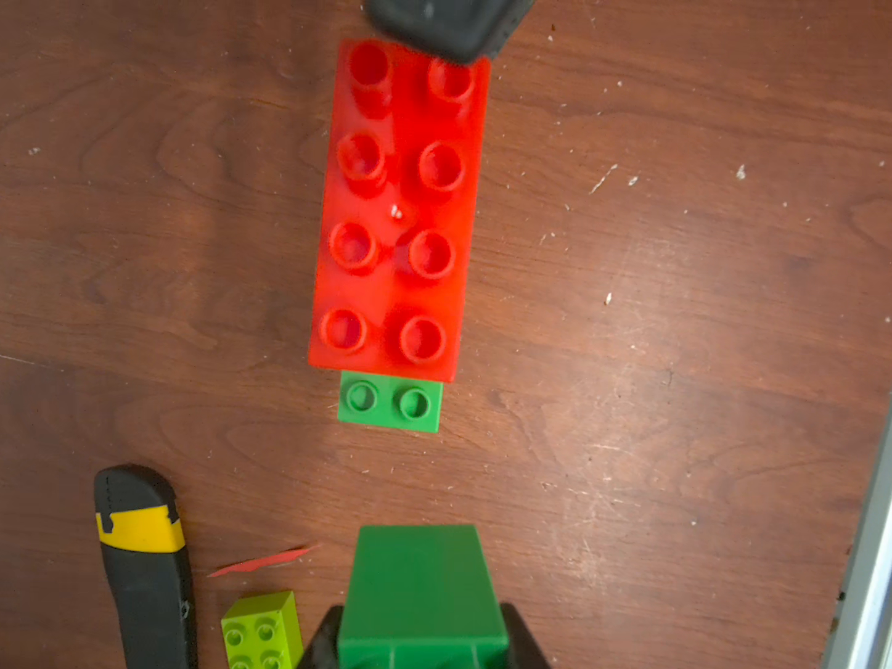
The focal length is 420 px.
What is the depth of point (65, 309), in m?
0.226
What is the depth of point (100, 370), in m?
0.228
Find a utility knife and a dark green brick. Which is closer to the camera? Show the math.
Utility knife: pixel (150, 589), depth ≈ 21.8 cm
Dark green brick: pixel (418, 589), depth ≈ 9.2 cm
Comparison: 9.2 < 21.8
Closer to the camera: dark green brick
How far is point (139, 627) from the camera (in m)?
0.220
